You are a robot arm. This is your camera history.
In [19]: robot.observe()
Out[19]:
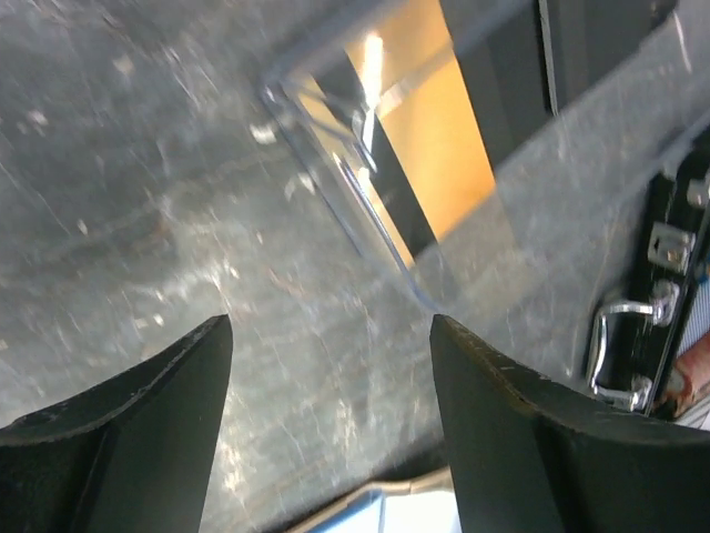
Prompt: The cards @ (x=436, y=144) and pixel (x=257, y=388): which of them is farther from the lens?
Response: Pixel (x=257, y=388) is the farther one.

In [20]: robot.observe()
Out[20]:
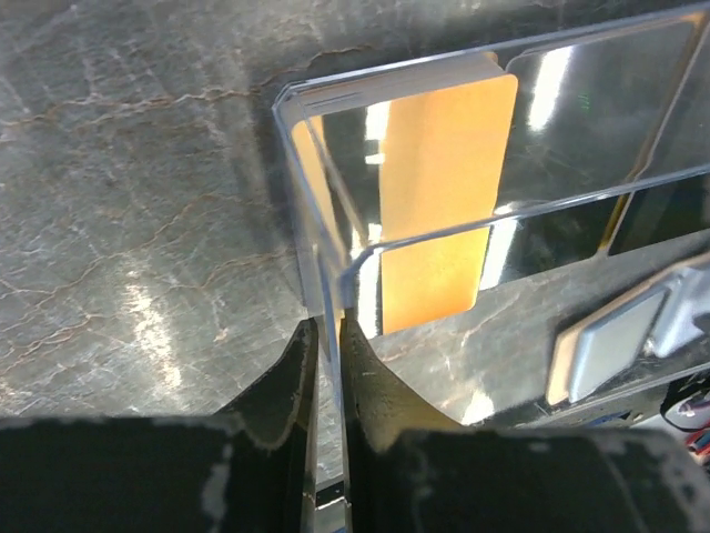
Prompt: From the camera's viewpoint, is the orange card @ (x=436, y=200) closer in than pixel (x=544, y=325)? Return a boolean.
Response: true

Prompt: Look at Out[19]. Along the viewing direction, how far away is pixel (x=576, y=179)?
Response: I'd say 260 mm.

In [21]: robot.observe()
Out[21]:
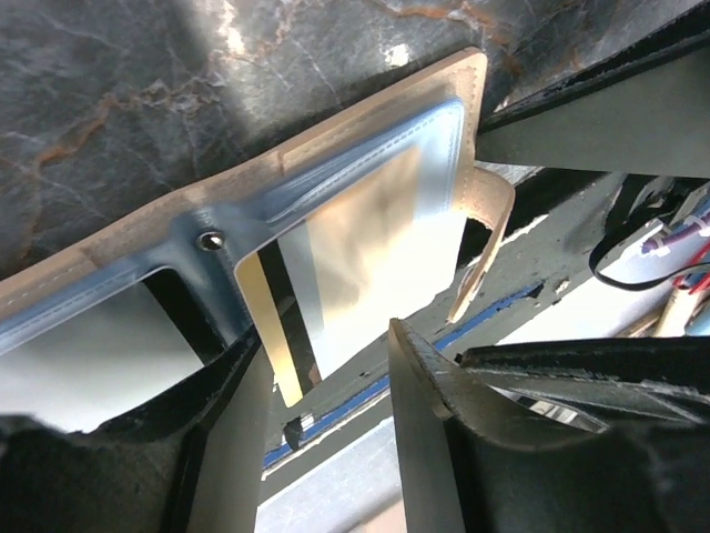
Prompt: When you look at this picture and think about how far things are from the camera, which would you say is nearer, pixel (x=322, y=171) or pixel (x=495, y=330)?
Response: Pixel (x=322, y=171) is the nearer one.

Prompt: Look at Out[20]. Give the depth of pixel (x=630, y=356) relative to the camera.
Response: Estimated at 324 mm.

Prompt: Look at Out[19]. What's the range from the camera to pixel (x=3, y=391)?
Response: Roughly 149 mm.

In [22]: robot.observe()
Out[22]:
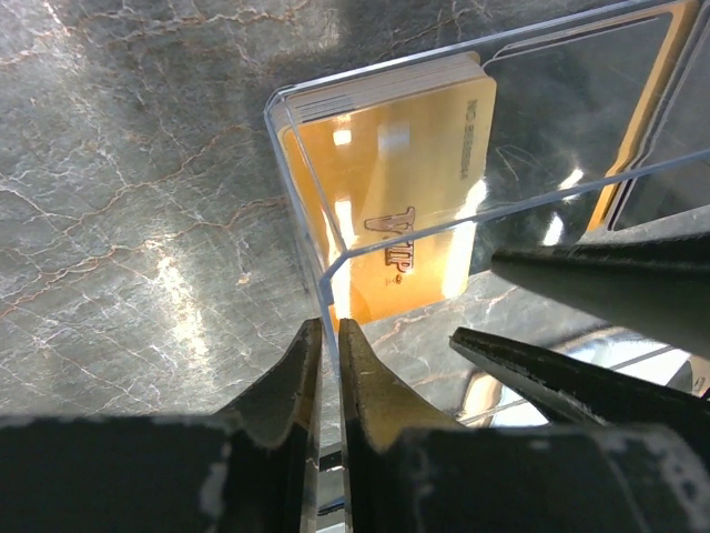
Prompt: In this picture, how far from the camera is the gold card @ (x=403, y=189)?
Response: Looks like 141 mm.

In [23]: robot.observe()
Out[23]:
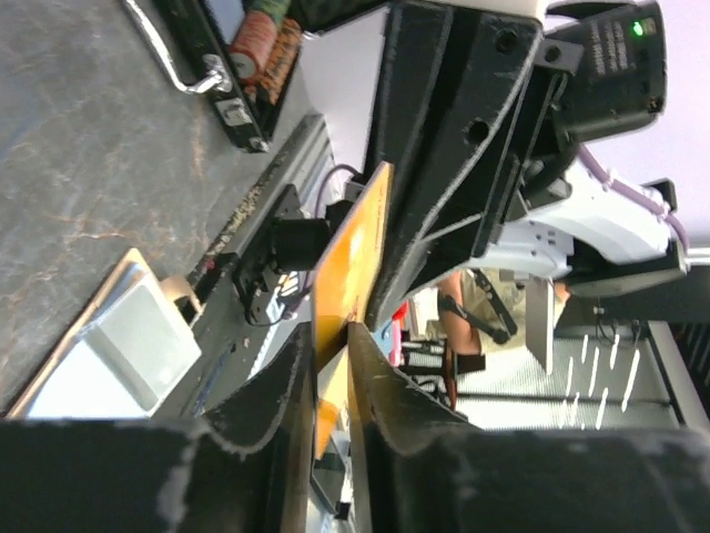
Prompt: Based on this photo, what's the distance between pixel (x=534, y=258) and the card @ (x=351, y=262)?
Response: Roughly 421 mm.

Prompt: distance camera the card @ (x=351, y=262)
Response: About 132 mm.

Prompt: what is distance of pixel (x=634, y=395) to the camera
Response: Depth: 4276 mm.

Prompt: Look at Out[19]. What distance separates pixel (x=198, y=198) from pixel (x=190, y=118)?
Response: Roughly 25 mm in a straight line.

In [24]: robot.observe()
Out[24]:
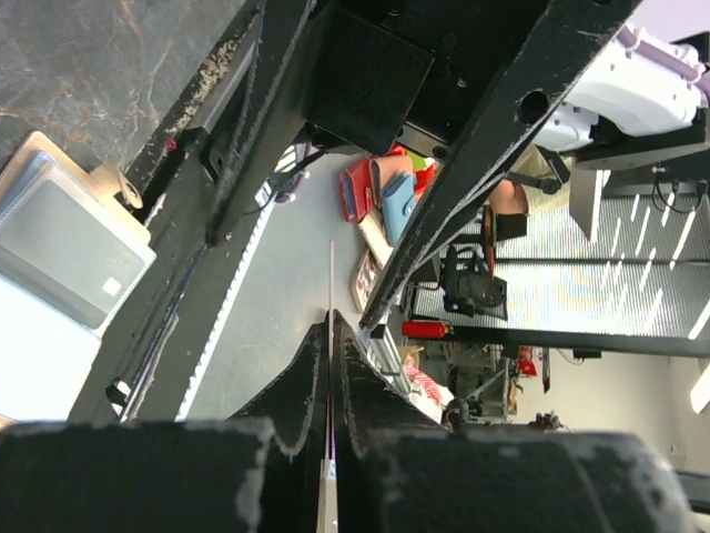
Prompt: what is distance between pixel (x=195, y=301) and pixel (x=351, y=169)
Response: I'd say 374 mm.

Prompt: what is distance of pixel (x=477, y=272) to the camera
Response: Estimated at 4136 mm.

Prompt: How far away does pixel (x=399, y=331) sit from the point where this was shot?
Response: The camera is 4363 mm from pixel (x=399, y=331).

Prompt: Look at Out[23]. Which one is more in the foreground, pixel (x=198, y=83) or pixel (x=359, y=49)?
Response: Pixel (x=198, y=83) is closest.

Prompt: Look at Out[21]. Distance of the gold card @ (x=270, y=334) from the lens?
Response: It's roughly 128 mm from the lens.

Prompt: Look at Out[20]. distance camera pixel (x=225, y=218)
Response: Roughly 134 mm.

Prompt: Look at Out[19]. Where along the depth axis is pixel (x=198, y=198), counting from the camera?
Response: Around 155 mm.

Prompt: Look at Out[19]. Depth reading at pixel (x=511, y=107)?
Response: That's 190 mm.

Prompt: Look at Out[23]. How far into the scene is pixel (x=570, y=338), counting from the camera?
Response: Somewhere near 5188 mm.

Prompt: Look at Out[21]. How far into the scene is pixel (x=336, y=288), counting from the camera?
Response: Roughly 137 mm.

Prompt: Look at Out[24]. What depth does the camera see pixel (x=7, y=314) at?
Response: The camera is 240 mm from pixel (x=7, y=314).

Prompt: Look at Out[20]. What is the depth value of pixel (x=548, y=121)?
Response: Depth: 154 mm.

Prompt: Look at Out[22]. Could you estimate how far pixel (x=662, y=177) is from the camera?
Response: 199 mm or so.

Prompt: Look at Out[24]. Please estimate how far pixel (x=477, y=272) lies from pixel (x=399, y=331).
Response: Somewhere around 863 mm.

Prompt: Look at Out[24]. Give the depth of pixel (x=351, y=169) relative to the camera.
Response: Looks like 701 mm.

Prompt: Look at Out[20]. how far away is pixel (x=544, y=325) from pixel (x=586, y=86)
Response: Approximately 145 mm.

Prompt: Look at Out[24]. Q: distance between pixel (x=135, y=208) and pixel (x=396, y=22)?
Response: roughly 247 mm

